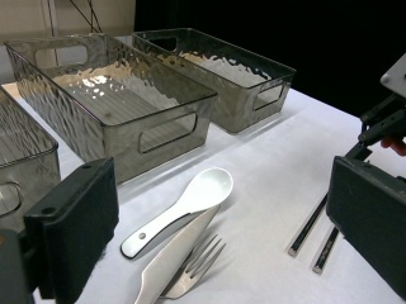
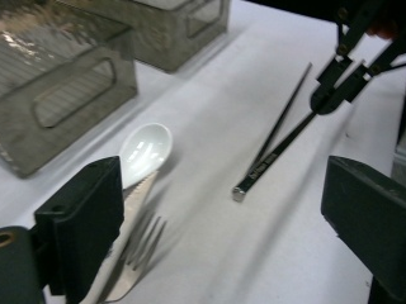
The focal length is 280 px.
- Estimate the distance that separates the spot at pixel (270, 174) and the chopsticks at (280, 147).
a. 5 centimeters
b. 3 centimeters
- b.
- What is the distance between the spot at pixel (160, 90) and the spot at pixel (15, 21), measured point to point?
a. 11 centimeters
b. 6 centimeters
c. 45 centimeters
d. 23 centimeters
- d.
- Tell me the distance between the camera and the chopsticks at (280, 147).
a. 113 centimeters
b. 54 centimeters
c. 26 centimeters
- c.
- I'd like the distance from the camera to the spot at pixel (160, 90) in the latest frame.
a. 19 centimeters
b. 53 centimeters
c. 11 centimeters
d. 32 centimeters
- d.
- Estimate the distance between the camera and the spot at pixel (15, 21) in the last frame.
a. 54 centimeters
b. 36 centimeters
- b.
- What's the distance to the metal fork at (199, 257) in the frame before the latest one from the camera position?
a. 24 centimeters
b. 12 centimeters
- a.
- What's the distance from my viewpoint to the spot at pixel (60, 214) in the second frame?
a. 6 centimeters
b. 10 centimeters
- a.
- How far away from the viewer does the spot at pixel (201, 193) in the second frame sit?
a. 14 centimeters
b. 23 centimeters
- b.
